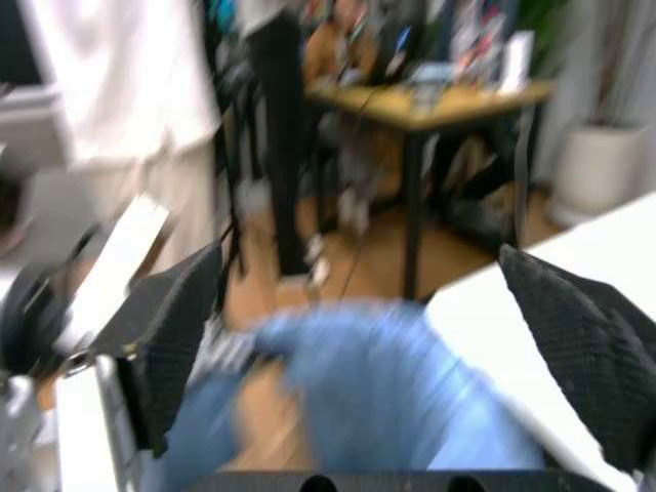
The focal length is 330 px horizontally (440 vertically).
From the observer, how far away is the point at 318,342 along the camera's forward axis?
10.57 inches

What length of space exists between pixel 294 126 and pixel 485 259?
1201 mm

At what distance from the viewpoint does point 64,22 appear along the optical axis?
59.2cm

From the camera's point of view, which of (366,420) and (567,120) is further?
(567,120)

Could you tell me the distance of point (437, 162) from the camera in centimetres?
224.5

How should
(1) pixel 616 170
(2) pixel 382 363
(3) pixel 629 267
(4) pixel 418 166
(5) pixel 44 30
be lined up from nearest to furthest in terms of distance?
(2) pixel 382 363 < (3) pixel 629 267 < (5) pixel 44 30 < (4) pixel 418 166 < (1) pixel 616 170

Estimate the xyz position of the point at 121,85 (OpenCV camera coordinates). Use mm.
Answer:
(-391, -237, 634)

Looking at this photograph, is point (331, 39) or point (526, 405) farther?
point (331, 39)

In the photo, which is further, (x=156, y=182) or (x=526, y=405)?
(x=156, y=182)

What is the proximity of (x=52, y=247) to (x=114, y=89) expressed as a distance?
7.265ft

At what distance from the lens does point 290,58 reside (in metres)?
1.42

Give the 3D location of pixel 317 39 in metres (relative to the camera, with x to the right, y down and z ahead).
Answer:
(-0.046, -0.971, 2.040)

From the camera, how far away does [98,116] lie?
0.64m

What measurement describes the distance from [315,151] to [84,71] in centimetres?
155.0

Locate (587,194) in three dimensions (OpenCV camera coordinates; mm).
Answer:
(1551, -246, 1938)

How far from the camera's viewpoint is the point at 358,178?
2091 millimetres

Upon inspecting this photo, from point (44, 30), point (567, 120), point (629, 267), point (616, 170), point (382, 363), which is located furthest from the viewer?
point (567, 120)

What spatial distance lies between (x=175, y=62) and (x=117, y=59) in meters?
0.10

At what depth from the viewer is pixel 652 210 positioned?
49.1 centimetres

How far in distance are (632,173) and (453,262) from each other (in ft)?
3.62

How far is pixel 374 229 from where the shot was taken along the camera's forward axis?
225.4 centimetres

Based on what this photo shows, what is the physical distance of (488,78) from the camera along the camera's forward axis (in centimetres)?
141.4

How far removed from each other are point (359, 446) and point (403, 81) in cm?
173.4
